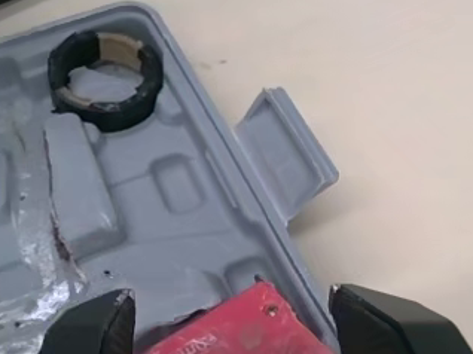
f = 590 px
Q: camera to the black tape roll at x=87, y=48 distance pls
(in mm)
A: 229 mm
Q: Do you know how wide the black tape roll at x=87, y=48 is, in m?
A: 0.045 m
